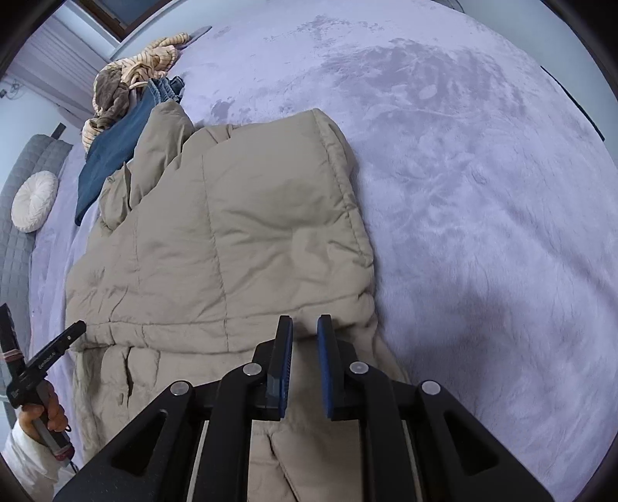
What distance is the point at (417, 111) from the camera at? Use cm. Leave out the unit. 17.8
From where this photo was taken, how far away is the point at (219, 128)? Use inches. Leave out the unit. 8.4
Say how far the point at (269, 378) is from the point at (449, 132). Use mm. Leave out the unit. 231
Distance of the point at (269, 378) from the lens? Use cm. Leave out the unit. 7.1
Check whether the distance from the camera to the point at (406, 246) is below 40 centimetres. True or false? True
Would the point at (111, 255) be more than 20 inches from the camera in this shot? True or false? False
